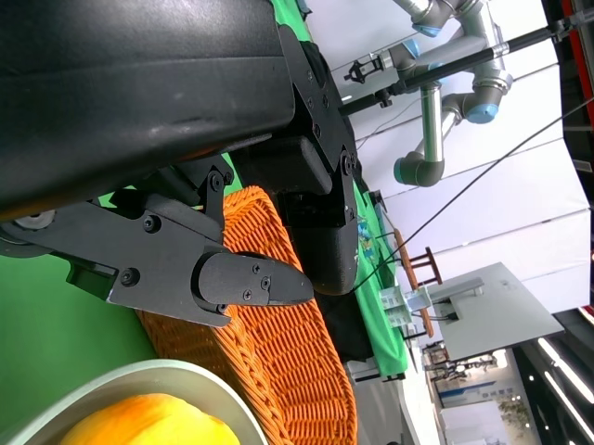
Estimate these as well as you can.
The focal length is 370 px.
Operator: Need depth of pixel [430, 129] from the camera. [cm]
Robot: Maybe 130.0 centimeters.
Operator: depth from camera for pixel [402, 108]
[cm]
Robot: I'd estimate 172.7 centimeters.
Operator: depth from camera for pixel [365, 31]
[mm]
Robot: 1611 millimeters, roughly.
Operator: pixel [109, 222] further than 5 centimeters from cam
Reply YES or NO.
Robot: YES
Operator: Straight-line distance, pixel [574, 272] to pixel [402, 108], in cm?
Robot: Roughly 126.6 centimeters in a straight line.
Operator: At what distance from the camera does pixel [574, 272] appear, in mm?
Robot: 1898 millimeters from the camera.
